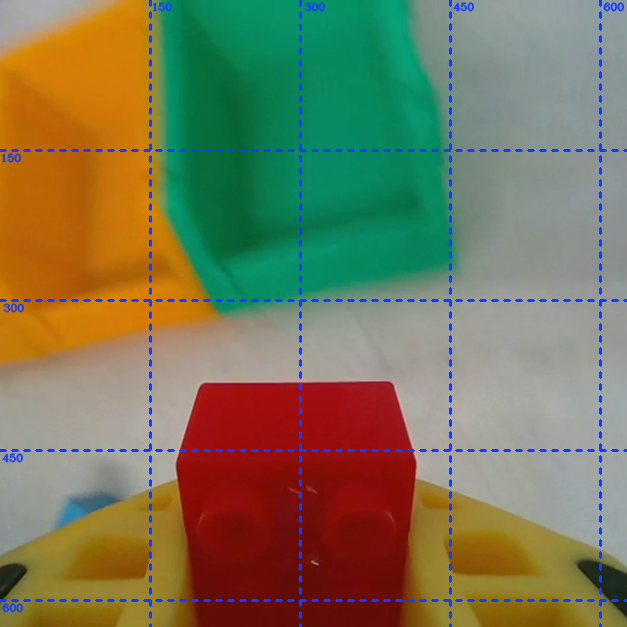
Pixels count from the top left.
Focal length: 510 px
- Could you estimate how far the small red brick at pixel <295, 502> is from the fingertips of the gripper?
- Approx. 28 mm
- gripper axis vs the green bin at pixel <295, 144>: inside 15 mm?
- No
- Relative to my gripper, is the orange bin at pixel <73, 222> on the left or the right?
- Left
